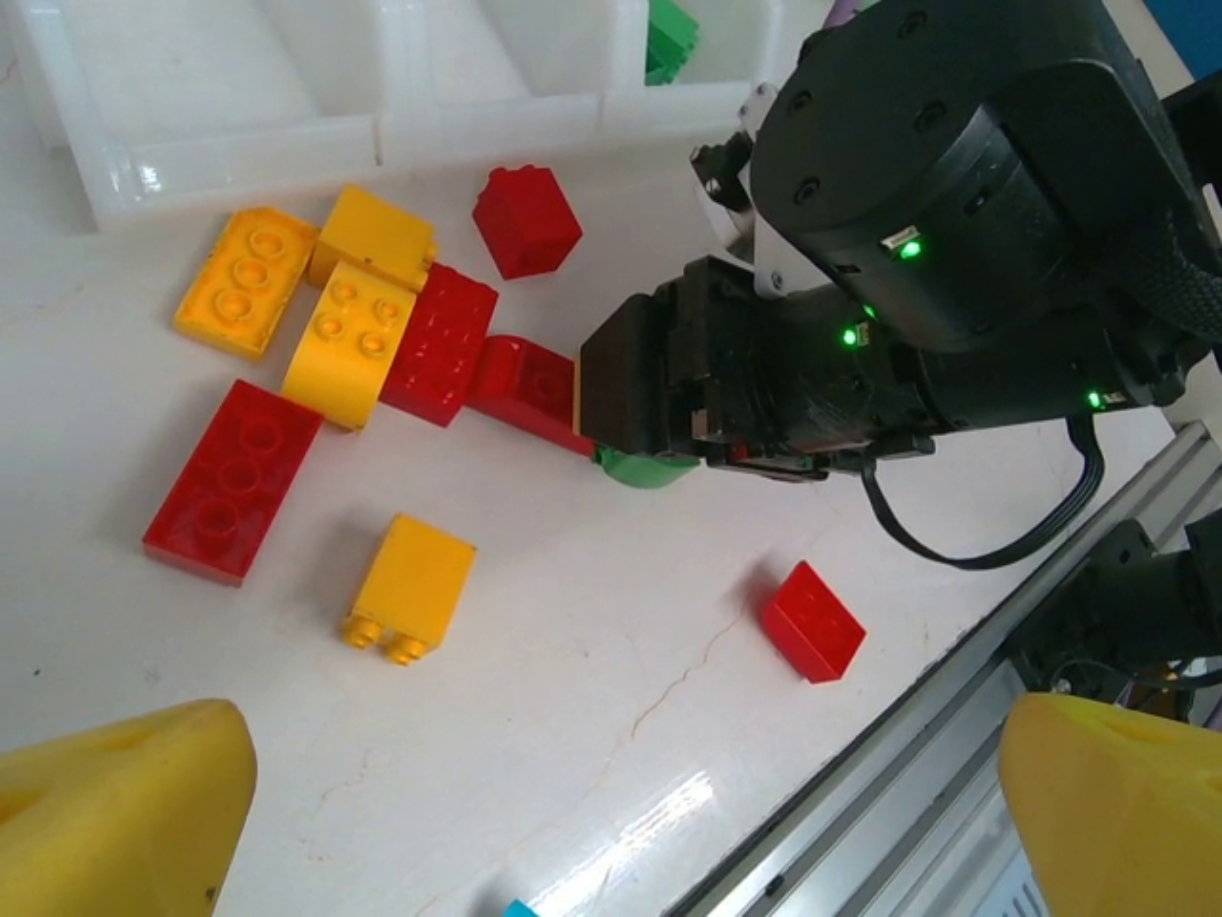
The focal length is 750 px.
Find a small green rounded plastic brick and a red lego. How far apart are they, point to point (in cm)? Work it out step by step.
Small green rounded plastic brick: pixel (642, 472), depth ~ 32.8 cm
Red lego: pixel (210, 526), depth ~ 23.9 cm
Gap in the image plane ~ 14.3 cm
Depth gap = 32.8 - 23.9 = 8.9 cm
Total distance = sqrt(gap in the image plane**2 + depth gap**2) = sqrt(14.3**2 + 8.9**2) = 16.8 cm
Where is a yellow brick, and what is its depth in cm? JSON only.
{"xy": [231, 310], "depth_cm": 28.0}
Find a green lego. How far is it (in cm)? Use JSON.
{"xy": [673, 29], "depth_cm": 43.8}
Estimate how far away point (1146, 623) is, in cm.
43.8
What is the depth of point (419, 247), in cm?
30.2
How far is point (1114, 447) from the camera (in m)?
0.586
